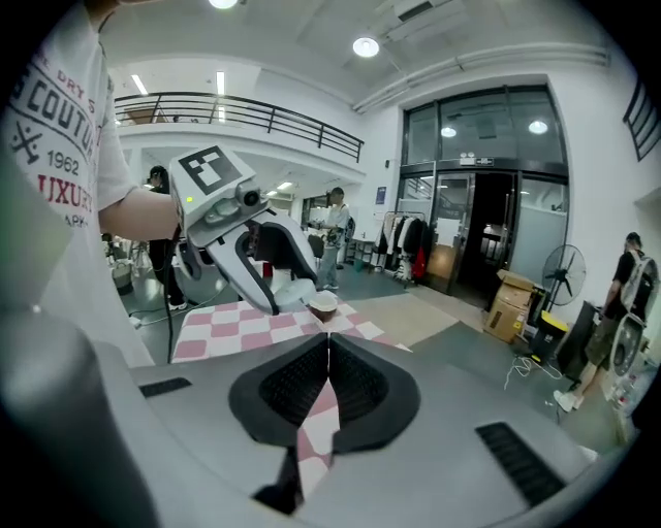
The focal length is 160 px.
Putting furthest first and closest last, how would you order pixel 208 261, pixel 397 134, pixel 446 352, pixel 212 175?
pixel 397 134 → pixel 446 352 → pixel 208 261 → pixel 212 175

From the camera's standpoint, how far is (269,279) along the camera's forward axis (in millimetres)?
2789

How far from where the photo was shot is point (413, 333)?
162.6cm

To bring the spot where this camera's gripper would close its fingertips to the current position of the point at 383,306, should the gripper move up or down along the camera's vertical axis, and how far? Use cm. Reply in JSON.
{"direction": "down", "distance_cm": 66.3}

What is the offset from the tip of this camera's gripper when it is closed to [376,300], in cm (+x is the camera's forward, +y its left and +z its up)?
(231.0, -74.1, -60.9)

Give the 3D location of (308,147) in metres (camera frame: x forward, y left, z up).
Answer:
(3.206, 0.526, 2.625)

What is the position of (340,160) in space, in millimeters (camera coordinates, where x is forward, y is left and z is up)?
(3707, -252, 2608)

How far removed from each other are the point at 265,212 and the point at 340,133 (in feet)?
16.393

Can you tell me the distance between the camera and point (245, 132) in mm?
2434

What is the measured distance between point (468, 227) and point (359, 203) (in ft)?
9.594

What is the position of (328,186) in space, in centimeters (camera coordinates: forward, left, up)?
(549.4, 6.6, 272.8)

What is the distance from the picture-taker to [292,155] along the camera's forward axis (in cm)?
313.5

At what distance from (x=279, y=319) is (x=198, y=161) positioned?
19.09 inches

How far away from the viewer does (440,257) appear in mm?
2901

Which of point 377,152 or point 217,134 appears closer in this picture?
point 217,134

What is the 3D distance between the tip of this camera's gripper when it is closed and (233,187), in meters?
0.165

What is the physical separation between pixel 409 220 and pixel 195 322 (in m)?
3.416

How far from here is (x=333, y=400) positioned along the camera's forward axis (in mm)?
246

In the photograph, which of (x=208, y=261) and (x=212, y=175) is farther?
(x=208, y=261)

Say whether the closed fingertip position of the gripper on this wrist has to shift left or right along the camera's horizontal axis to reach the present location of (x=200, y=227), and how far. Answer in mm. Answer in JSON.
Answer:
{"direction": "left", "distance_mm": 128}

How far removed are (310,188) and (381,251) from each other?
3768 millimetres

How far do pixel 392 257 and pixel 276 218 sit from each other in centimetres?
436.8

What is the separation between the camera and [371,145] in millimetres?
3905

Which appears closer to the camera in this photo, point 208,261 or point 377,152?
point 208,261

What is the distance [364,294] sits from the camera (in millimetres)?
2626

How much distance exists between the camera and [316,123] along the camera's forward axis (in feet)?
10.885

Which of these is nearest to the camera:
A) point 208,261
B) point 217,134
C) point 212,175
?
point 212,175
